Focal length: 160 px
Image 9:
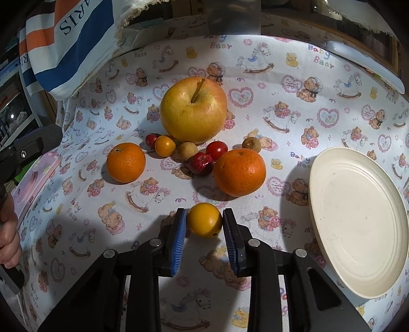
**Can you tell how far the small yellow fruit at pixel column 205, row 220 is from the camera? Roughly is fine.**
The small yellow fruit at pixel column 205, row 220 sits about 11 cm away.

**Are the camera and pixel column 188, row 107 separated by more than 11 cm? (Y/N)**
Y

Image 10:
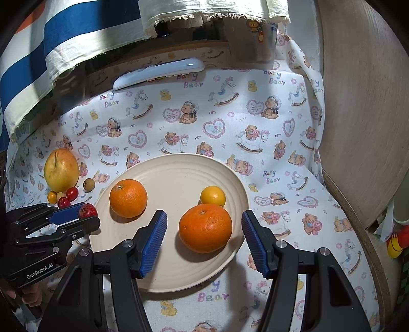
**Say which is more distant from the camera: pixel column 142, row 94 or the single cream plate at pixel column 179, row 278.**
Farther: pixel column 142, row 94

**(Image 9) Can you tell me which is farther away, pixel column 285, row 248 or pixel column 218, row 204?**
Pixel column 218, row 204 is more distant.

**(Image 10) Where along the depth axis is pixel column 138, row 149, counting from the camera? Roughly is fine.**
26 cm.

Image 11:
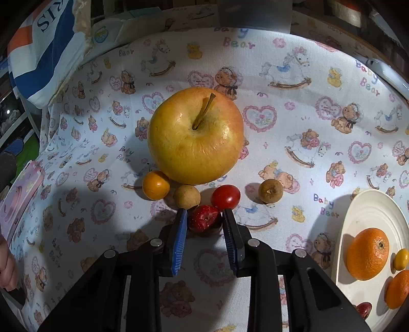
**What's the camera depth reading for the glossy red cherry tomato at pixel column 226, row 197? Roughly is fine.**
Somewhere near 13 cm.

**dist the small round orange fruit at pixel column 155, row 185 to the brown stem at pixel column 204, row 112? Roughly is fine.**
It's about 8 cm.

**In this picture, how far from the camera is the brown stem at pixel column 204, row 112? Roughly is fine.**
The brown stem at pixel column 204, row 112 sits about 11 cm away.

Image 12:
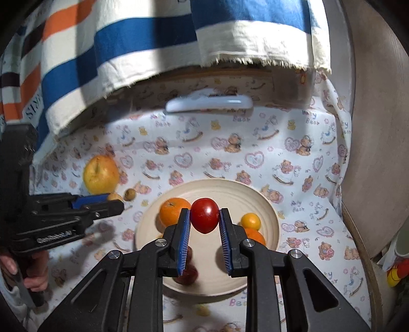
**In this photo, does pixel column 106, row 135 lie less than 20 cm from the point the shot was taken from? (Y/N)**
N

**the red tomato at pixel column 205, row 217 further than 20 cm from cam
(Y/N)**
N

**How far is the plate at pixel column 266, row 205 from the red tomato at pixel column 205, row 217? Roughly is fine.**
Just about 14 cm.

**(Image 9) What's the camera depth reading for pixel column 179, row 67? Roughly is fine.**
Maybe 19 cm.

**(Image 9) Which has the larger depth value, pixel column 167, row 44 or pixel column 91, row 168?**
Looks like pixel column 91, row 168.

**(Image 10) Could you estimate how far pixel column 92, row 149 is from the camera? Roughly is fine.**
It's 25 cm away.

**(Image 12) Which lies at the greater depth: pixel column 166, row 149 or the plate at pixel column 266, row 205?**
Pixel column 166, row 149 sits farther back.

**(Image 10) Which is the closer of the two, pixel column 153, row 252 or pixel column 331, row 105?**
Pixel column 153, row 252 sits closer.

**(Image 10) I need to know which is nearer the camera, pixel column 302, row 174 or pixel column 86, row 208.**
The nearer one is pixel column 86, row 208.

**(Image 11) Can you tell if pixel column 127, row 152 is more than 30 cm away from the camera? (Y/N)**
N

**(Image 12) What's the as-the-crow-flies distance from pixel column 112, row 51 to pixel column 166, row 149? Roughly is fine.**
It's about 20 cm.

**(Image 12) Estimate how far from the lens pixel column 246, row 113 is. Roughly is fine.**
I'd estimate 23 cm.

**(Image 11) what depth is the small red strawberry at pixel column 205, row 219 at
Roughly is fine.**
12 cm, roughly.

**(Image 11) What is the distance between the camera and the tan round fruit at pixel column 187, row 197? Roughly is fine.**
The camera is 13 cm from the tan round fruit at pixel column 187, row 197.

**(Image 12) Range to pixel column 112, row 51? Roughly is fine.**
Estimated at 14 cm.

